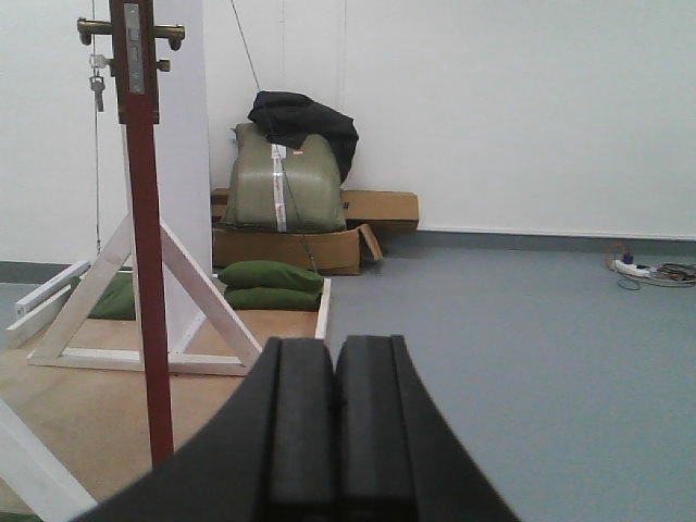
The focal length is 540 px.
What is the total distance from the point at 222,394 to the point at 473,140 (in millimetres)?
2126

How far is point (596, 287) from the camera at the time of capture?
2.758 metres

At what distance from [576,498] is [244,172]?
6.564 feet

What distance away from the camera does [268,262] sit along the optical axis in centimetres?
240.9

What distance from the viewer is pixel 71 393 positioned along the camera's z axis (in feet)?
5.659

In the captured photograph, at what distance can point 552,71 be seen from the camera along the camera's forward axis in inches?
119.02

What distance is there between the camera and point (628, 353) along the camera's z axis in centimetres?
210.9

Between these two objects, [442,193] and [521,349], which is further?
[442,193]

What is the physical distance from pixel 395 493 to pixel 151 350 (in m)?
0.940

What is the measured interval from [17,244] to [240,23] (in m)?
1.659

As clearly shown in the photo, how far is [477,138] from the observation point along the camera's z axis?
124.08 inches

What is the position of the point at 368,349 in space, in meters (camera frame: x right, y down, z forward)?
(0.007, 0.023, 0.109)

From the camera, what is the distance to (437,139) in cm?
316.5

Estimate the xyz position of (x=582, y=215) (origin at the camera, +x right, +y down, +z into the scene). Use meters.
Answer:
(1.498, -0.130, 3.268)

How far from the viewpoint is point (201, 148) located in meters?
2.206

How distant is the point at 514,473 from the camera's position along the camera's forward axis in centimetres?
145.7

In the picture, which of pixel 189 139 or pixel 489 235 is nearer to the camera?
pixel 189 139

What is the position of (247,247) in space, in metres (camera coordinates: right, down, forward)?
(-0.451, 0.052, 2.803)

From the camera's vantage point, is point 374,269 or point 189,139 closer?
point 189,139

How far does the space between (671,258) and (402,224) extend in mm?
1663

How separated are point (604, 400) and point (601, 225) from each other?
1755 millimetres
